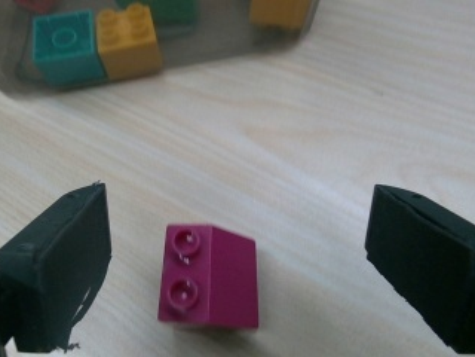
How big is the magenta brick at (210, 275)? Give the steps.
Actual span ~ 3.1 cm
Endpoints: (207, 325), (214, 227)
Apparent span = sqrt((214 - 207)**2 + (325 - 227)**2) = 98 px
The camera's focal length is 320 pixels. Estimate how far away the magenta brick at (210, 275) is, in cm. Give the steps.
Depth = focal length * actual span / apparent span = 320 * 3.1 / 98 = 10.1 cm
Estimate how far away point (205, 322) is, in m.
0.096
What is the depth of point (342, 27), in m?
0.203
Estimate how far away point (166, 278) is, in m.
0.105
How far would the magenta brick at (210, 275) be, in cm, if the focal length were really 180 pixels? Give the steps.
Depth = focal length * actual span / apparent span = 180 * 3.1 / 98 = 5.7 cm
